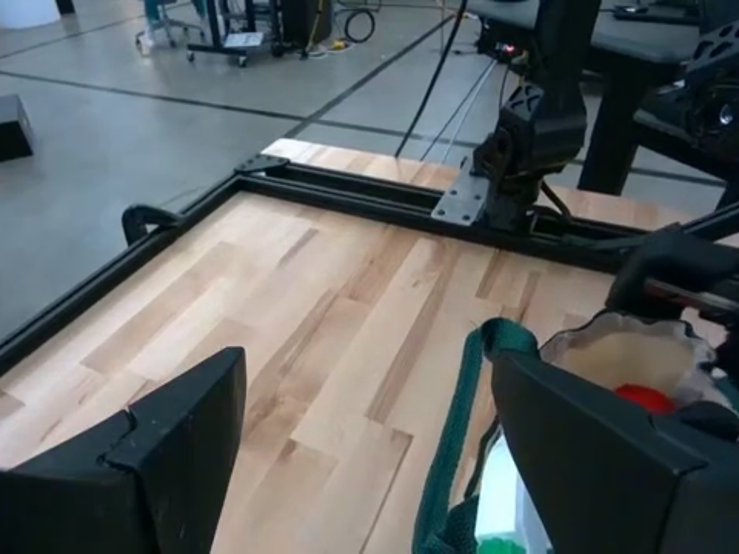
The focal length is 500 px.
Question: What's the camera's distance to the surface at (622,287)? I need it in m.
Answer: From the viewpoint of this photo, the surface at (622,287) is 0.285 meters away.

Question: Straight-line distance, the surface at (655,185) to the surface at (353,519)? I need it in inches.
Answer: The distance separating the surface at (655,185) and the surface at (353,519) is roughly 100.5 inches.

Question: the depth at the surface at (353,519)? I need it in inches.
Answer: The surface at (353,519) has a depth from the camera of 13.4 inches.

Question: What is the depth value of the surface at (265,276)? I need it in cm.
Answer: The camera is separated from the surface at (265,276) by 55.0 centimeters.

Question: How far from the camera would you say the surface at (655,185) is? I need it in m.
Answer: The camera is separated from the surface at (655,185) by 2.435 meters.

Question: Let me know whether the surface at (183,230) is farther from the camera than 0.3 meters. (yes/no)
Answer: Yes.

